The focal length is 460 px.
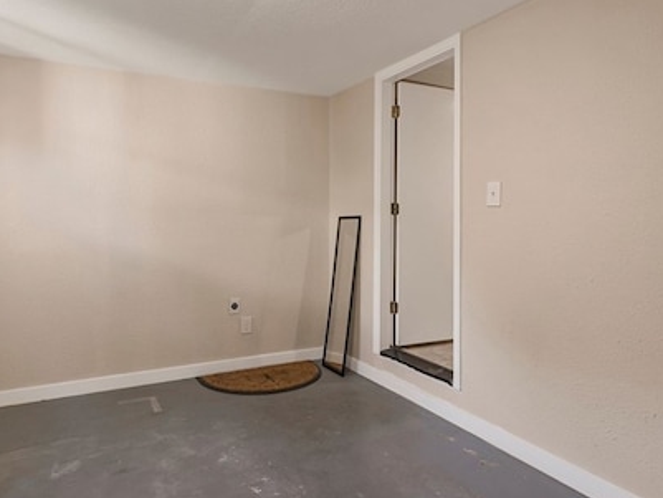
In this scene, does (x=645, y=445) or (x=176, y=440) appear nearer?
(x=645, y=445)

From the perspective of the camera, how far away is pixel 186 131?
11.1 ft

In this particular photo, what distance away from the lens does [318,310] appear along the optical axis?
4048 mm

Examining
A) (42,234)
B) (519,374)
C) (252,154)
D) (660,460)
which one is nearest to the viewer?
(660,460)

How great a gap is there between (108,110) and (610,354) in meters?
3.29

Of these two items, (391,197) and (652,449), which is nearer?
(652,449)

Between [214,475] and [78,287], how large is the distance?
1.71 meters

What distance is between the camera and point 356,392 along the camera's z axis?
130 inches

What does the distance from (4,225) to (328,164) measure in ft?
8.16

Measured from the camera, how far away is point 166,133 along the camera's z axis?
3307 millimetres

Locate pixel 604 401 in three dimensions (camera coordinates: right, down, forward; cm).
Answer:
(115, 64, 208)

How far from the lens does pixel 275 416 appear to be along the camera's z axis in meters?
2.87

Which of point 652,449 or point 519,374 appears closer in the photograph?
point 652,449

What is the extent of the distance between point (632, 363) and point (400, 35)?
6.63 feet

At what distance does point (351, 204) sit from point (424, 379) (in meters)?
1.46

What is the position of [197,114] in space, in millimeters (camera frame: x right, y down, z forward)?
(-1055, -1049, 3421)

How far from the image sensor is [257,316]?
12.4 ft

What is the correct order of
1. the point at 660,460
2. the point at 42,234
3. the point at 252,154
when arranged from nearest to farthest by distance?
1. the point at 660,460
2. the point at 42,234
3. the point at 252,154

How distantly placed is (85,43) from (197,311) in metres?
2.01

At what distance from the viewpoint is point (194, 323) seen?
351cm

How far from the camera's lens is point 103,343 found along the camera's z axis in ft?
10.5

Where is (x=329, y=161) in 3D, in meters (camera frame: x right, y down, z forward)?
(-0.03, -0.79, 4.00)

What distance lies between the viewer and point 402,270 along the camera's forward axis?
3.57m
